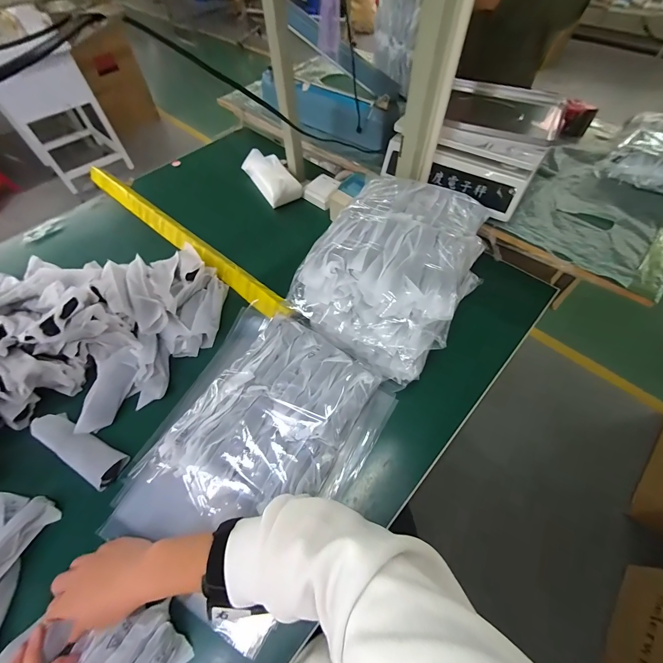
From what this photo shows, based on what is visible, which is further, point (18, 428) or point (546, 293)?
point (546, 293)

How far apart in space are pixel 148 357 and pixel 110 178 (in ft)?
1.97

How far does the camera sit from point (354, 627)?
0.698ft

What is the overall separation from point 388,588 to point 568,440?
1191 millimetres

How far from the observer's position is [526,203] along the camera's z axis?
641 millimetres

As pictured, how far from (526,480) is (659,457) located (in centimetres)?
43.5

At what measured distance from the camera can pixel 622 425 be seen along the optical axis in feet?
3.39

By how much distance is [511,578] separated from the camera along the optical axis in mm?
1025

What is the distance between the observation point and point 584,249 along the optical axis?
569 millimetres

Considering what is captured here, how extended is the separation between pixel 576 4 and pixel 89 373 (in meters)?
1.30

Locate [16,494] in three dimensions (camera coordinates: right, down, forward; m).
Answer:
(-0.436, 0.225, 0.420)

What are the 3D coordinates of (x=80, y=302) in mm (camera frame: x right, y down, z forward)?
(-411, -48, 498)

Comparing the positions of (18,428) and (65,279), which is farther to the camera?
(65,279)

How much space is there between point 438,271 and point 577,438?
108.4cm

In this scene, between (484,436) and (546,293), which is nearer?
(546,293)

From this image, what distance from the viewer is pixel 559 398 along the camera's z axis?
1.16 meters

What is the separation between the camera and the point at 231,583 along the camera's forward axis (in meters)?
0.28

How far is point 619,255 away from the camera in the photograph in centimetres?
55.7

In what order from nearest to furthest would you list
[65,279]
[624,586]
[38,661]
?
1. [38,661]
2. [65,279]
3. [624,586]

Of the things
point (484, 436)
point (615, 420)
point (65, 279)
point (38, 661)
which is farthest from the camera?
point (484, 436)

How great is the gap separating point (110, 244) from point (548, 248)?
1050 millimetres

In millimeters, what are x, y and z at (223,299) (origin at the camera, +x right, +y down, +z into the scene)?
(-216, -65, 607)

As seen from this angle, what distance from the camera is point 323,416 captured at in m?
0.42
